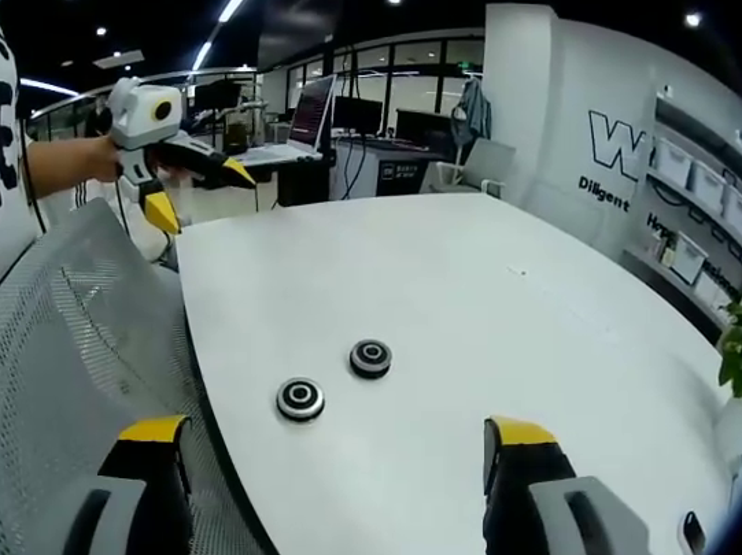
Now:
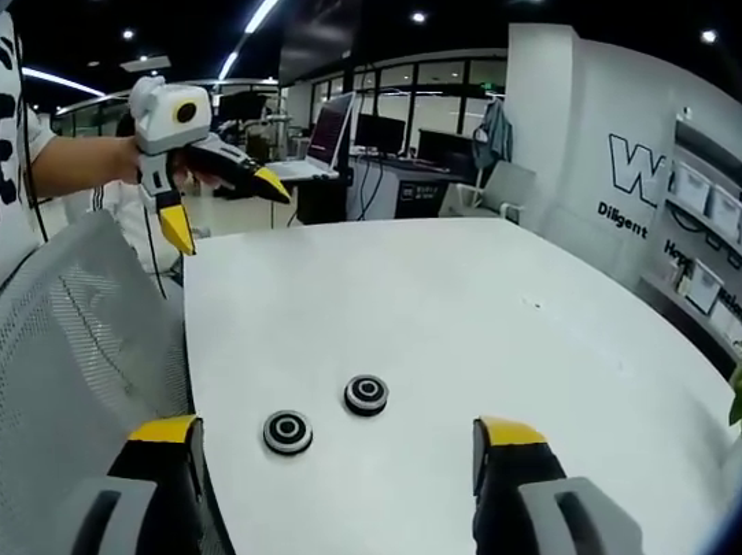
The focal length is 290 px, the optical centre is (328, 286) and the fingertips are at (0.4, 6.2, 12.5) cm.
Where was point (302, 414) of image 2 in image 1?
[313, 380]
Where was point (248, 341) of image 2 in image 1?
[249, 318]
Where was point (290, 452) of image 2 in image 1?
[305, 417]
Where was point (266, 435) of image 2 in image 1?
[280, 402]
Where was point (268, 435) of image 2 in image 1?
[281, 402]
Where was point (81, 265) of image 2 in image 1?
[81, 255]
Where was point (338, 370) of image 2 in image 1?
[340, 338]
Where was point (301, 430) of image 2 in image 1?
[313, 396]
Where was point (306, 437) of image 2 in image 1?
[319, 402]
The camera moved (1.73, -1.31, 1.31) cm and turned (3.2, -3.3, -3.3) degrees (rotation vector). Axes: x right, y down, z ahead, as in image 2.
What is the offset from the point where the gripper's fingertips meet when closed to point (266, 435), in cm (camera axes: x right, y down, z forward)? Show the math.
Match in image 1: (280, 402)
Lens distortion: too large to triangulate
Depth ≈ 22.1 cm
Right of the camera ≈ -5.3 cm
Down from the camera ≈ 12.7 cm
Offset = (right, down, depth) - fingertips = (-5.3, 12.7, 22.1) - (0.4, 6.2, 12.5) = (-5.7, 6.5, 9.6) cm
Between the fingers? no
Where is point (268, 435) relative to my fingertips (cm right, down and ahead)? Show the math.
Match in image 1: (281, 402)
Lens distortion: too large to triangulate
Depth ≈ 22.0 cm
Right of the camera ≈ -5.2 cm
Down from the camera ≈ 12.7 cm
Offset = (right, down, depth) - fingertips = (-5.2, 12.7, 22.0) - (0.4, 6.2, 12.5) = (-5.6, 6.5, 9.5) cm
Between the fingers? no
